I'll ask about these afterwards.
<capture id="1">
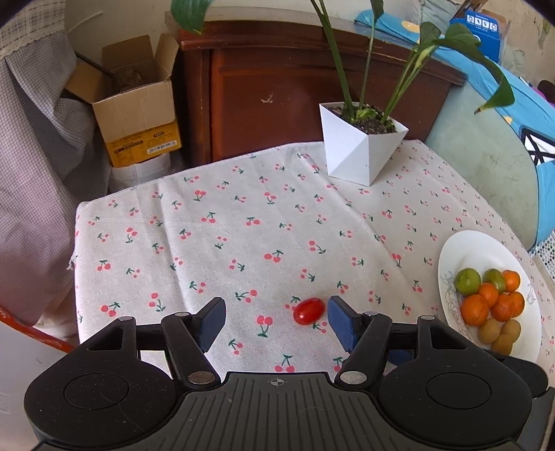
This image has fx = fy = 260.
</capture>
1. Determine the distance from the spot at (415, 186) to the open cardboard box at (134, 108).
16.9 inches
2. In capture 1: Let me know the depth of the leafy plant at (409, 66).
8.8 inches
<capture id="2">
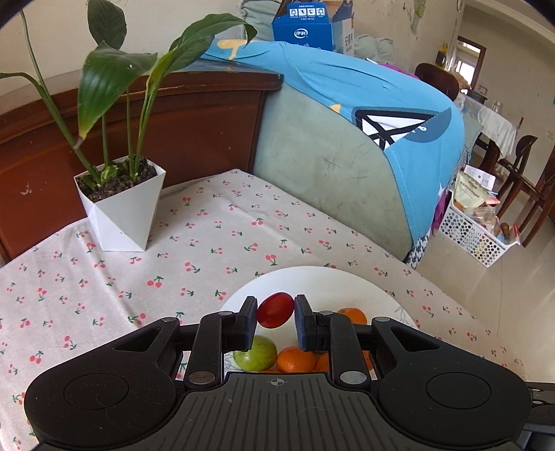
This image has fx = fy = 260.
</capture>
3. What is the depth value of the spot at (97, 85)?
2.6 inches
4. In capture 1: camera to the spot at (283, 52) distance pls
8.6 inches
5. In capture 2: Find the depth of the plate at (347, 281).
10.4 inches
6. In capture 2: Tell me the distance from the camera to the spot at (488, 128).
59.0 inches
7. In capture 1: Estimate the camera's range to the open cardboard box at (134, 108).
11.8 inches
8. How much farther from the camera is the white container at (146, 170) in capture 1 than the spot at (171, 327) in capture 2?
12.0 inches
